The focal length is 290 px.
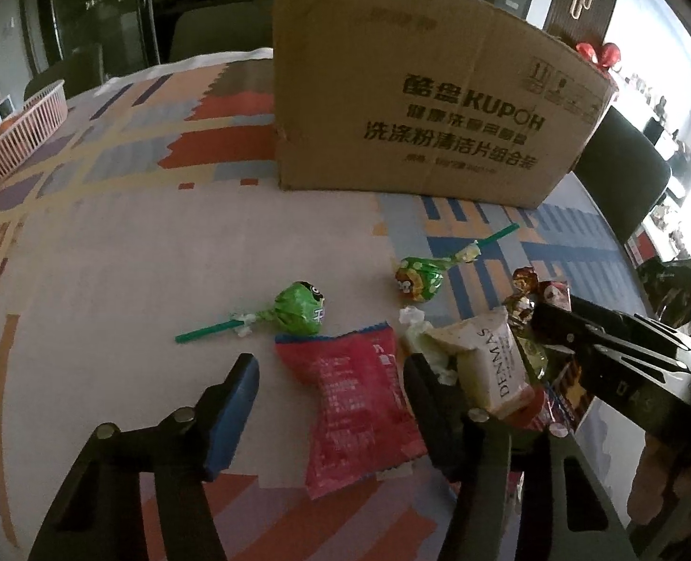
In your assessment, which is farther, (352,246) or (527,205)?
(527,205)

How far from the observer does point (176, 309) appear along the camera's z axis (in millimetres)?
140

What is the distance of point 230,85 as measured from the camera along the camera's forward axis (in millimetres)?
301

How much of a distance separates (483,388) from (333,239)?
0.392 feet

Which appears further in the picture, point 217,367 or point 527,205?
point 527,205

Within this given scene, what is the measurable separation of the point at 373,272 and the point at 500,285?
0.090m

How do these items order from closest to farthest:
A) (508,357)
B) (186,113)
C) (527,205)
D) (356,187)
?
(508,357)
(356,187)
(527,205)
(186,113)

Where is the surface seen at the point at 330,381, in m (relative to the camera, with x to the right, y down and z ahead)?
(-0.006, 0.039, 0.106)

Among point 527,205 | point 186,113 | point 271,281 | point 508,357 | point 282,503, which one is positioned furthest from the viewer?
point 186,113

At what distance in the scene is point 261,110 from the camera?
260 mm

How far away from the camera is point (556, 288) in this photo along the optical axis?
14.3cm

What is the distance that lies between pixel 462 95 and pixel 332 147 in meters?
0.085

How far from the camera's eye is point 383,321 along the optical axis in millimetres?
153

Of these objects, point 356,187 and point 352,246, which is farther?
point 356,187

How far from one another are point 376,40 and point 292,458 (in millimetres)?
199

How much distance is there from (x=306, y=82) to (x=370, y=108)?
0.038 metres

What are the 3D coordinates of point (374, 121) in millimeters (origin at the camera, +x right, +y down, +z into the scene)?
(18, -92, 149)

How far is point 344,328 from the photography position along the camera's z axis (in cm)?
14.8

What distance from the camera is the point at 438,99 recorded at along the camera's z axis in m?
0.135

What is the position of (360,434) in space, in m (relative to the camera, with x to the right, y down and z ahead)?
(0.006, 0.056, 0.095)

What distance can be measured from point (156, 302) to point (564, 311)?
0.752ft

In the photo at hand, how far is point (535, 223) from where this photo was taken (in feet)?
0.723

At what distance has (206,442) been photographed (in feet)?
0.200
